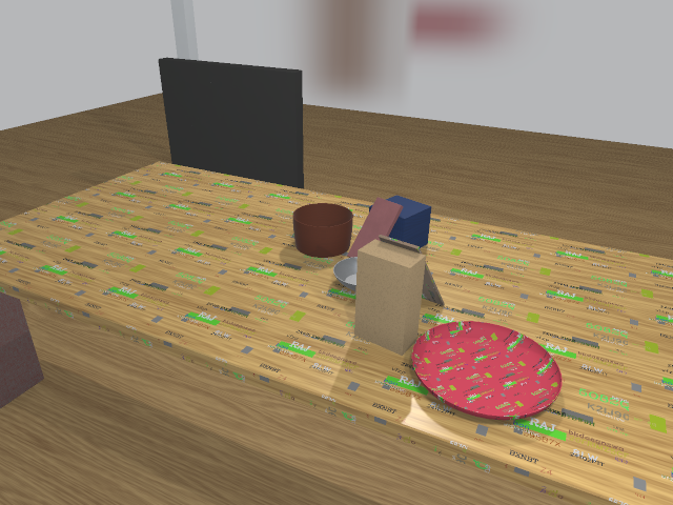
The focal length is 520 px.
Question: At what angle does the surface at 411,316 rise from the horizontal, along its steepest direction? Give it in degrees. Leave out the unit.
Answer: 90

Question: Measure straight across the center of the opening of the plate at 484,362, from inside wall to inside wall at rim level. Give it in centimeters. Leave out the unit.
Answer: 21.1

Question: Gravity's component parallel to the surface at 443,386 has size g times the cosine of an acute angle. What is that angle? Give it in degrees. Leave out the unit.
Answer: 90

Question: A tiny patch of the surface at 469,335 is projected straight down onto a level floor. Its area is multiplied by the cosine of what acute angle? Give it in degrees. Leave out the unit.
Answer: 30

